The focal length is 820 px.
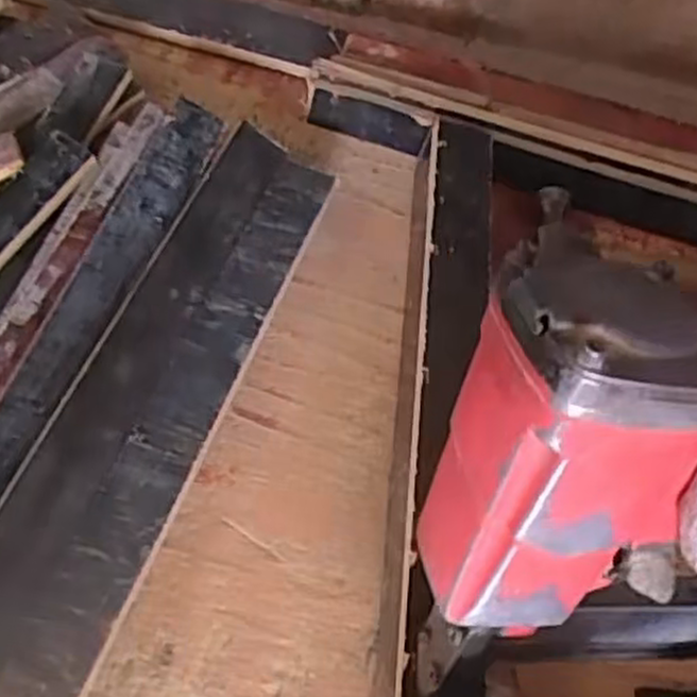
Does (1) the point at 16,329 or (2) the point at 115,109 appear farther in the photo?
(2) the point at 115,109

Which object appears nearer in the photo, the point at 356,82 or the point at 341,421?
the point at 341,421

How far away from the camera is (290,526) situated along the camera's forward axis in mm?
533

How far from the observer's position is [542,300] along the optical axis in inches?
10.43

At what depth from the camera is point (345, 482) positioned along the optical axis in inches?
21.87

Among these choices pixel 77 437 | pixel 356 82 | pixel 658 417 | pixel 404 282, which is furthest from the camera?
pixel 356 82

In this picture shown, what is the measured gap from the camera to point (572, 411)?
0.256 metres

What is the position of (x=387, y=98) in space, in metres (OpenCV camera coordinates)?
(0.033, -0.219, 0.713)

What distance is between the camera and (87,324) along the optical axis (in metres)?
0.547

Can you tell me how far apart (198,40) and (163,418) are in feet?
1.392

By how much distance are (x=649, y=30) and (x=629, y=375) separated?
0.692 meters

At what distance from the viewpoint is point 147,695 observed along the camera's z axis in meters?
0.473

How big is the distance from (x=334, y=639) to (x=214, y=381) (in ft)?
0.600

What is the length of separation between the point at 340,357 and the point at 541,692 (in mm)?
260

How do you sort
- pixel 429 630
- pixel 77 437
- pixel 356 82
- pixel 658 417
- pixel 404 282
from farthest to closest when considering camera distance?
pixel 356 82 → pixel 404 282 → pixel 77 437 → pixel 429 630 → pixel 658 417

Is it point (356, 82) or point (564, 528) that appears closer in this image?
point (564, 528)

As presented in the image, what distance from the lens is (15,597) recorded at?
0.458 metres

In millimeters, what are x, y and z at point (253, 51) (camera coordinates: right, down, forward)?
(-92, -286, 784)

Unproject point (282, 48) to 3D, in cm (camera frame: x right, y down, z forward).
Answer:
(-6.4, -28.8, 78.0)

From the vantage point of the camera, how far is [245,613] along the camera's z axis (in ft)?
1.643

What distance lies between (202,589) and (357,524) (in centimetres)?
10.7

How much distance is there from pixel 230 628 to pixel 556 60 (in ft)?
2.172

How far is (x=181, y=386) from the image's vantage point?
549 millimetres
